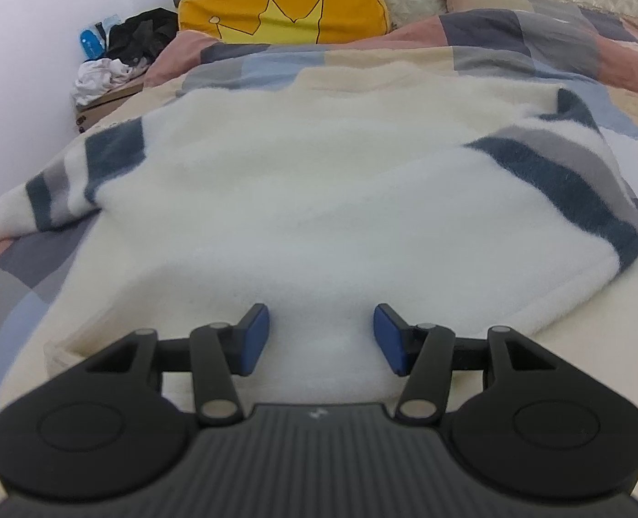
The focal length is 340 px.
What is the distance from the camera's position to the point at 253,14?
0.727 meters

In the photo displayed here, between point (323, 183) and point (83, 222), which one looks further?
point (83, 222)

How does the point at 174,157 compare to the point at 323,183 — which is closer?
the point at 323,183

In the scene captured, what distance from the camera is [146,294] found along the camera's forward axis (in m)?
0.166

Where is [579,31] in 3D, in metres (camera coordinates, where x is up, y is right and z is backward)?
(0.458, 0.551, -0.421)

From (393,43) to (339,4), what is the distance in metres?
0.237

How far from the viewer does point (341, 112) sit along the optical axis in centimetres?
35.8

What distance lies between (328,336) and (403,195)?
10.9cm

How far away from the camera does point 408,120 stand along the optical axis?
31.5 cm

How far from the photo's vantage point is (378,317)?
0.128 metres

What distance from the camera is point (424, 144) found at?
27.2 centimetres

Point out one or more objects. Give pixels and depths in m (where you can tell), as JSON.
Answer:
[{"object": "yellow crown pillow", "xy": [287, 7], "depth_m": 0.699}, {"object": "patchwork quilt", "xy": [3, 277]}, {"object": "large cream fleece sweater", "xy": [315, 203]}]

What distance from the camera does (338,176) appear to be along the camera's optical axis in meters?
0.261

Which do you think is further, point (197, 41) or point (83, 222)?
point (197, 41)

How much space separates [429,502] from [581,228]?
0.198 meters

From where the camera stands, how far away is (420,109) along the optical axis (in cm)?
33.1

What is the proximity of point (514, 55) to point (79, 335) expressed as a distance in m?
0.737

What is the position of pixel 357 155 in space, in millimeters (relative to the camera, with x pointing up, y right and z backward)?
(87, 32, -275)
